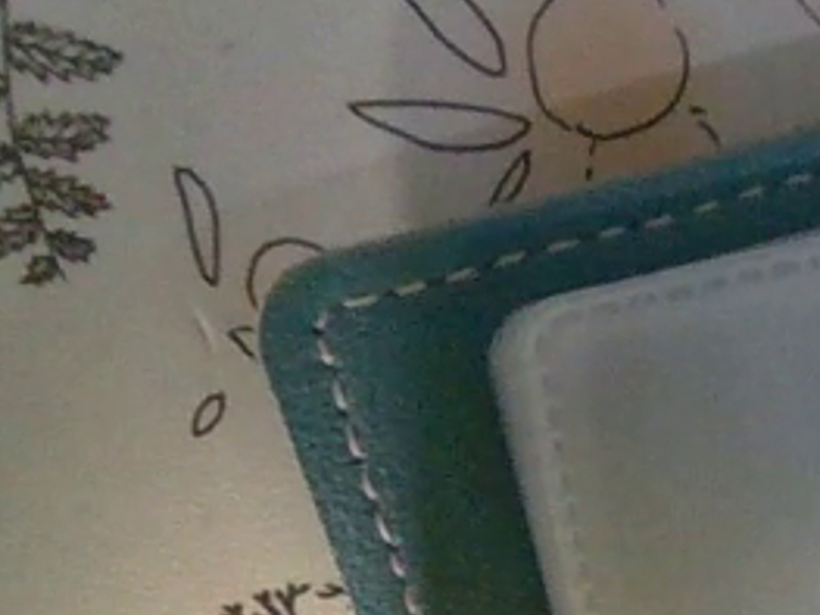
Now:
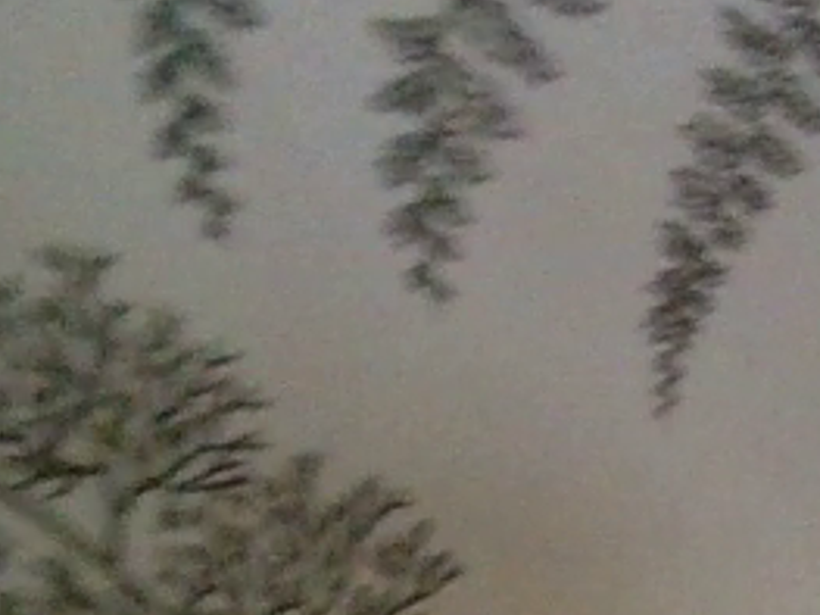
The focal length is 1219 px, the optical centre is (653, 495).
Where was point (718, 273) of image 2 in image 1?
out of view
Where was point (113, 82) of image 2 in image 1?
out of view
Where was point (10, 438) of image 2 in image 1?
out of view
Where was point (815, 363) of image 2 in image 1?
out of view
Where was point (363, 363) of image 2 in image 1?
out of view
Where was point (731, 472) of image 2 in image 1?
out of view
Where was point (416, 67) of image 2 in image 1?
out of view
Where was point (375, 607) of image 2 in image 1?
out of view
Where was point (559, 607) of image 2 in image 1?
out of view
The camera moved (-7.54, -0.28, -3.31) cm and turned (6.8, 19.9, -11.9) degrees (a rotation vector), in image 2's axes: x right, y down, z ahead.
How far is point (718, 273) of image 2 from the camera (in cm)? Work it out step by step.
Same point in image 1: out of view, so can't triangulate
Estimated depth ≈ 8.0 cm
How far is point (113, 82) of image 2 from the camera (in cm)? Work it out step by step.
Same point in image 1: out of view, so can't triangulate
Estimated depth ≈ 5.8 cm
